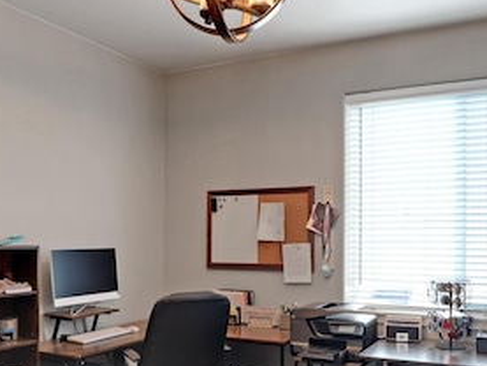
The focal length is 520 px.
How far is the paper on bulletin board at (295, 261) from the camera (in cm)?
385.0
